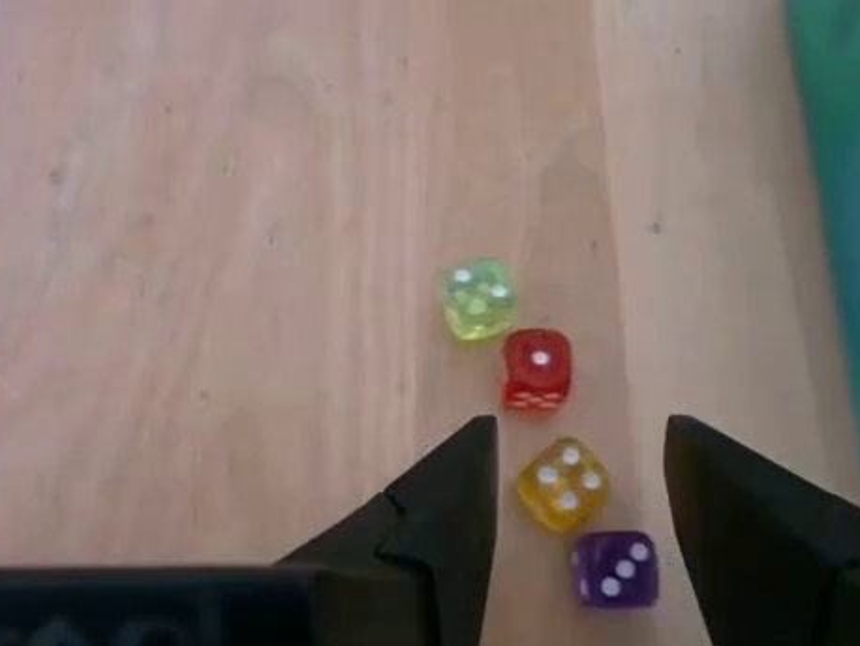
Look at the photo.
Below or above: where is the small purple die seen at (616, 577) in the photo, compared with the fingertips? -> below
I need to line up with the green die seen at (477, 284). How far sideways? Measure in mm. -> 20 mm left
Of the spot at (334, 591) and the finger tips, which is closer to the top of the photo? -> the finger tips
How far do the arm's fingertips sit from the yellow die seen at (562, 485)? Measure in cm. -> ~1.3 cm
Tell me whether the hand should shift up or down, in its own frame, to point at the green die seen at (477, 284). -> up
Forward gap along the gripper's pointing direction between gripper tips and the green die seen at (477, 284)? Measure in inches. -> ~1.2 in
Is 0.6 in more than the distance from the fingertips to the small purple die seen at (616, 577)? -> no
